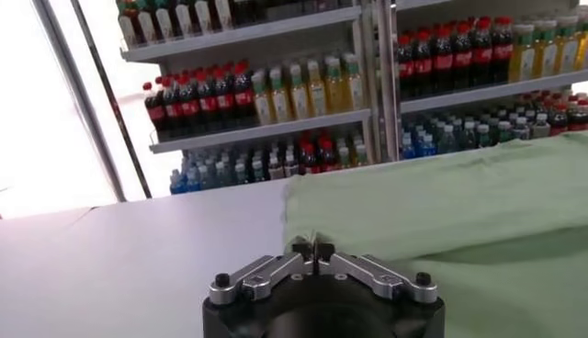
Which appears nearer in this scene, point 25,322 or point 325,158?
point 25,322

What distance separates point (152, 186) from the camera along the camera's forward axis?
184.7 cm

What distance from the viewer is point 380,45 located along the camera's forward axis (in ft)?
3.145

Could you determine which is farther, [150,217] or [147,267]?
[150,217]

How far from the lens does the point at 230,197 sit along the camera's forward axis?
46.7 cm

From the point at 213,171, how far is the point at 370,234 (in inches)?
40.01

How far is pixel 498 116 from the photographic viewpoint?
4.165 ft

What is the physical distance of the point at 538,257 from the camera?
0.253m

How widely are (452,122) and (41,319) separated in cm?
134.2

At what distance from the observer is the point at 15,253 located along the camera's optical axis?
0.418 m

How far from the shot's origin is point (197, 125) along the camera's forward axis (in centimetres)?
118.6

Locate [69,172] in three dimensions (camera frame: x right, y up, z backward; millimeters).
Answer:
(-1440, 11, -1924)

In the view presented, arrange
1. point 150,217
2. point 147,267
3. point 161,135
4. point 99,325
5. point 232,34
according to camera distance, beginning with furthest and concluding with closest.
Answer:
point 161,135 > point 232,34 > point 150,217 > point 147,267 > point 99,325

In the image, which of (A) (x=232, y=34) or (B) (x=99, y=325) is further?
(A) (x=232, y=34)

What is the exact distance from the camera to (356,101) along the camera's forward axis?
3.700ft

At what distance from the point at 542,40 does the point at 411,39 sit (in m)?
0.451

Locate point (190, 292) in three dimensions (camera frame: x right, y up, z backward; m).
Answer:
(-0.099, -0.114, -0.290)

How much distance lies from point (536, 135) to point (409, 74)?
0.565 m

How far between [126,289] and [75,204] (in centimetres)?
214.6

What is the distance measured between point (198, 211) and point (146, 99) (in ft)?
2.943

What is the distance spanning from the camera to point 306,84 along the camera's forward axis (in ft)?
3.729

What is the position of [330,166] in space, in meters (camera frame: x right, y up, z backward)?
(0.146, 0.029, -1.221)

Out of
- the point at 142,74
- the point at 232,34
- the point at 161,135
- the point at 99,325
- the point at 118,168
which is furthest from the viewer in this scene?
the point at 118,168
